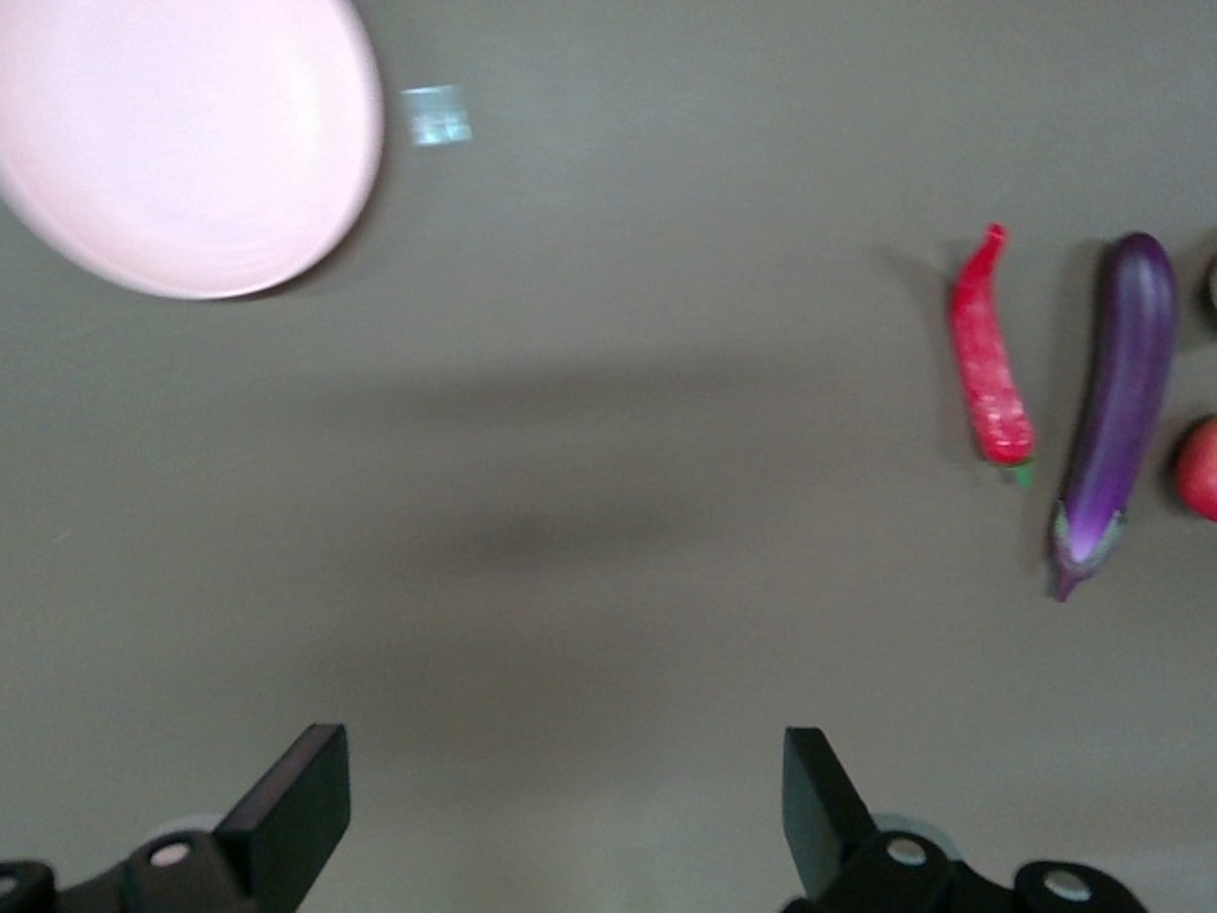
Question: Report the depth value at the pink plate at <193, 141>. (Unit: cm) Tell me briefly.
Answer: Along the camera's viewing axis, the pink plate at <193, 141> is 39.6 cm out.

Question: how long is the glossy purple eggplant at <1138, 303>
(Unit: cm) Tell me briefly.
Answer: The physical length of the glossy purple eggplant at <1138, 303> comes to roughly 22.7 cm.

